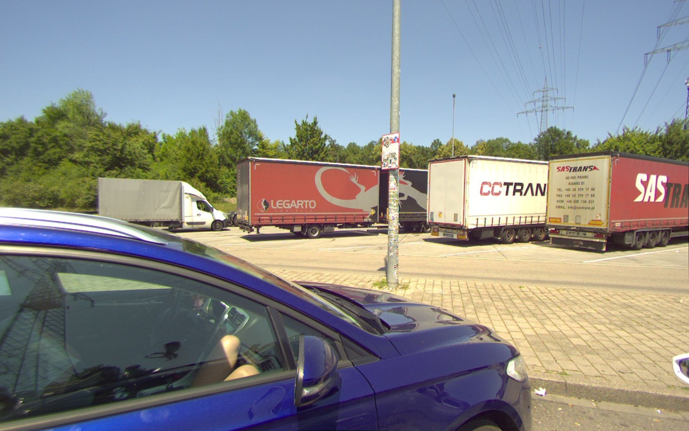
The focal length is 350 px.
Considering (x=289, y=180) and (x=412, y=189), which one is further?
(x=412, y=189)

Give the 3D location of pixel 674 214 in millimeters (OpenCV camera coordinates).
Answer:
(16440, -177, 17755)

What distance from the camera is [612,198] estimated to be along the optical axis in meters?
14.4

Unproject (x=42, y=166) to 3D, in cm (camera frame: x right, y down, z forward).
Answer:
(-3303, -537, 3838)

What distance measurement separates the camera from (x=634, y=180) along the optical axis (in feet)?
50.6

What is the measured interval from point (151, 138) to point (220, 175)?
36.8 feet

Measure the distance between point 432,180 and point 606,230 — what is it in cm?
784

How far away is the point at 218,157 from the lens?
147 ft

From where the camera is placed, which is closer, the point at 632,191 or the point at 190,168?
the point at 632,191

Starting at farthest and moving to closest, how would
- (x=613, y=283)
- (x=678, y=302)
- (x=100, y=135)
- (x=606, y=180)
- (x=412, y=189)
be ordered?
(x=100, y=135) > (x=412, y=189) > (x=606, y=180) > (x=613, y=283) > (x=678, y=302)

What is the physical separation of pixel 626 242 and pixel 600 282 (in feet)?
33.8

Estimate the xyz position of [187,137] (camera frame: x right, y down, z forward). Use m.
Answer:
(-19.81, -9.61, 43.88)

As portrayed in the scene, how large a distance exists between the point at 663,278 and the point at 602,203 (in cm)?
614

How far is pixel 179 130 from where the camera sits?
44.3m

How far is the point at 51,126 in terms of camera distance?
42710mm

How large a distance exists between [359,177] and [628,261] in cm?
1277

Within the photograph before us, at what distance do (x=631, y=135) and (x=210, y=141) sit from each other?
1925 inches

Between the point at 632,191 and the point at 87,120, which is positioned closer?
the point at 632,191

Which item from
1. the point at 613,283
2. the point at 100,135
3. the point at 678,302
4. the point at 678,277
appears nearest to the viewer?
the point at 678,302

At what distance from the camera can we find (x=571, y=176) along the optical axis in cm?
1533

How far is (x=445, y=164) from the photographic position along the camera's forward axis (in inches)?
657

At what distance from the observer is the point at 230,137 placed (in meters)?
40.2

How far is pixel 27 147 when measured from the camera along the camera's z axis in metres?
38.7
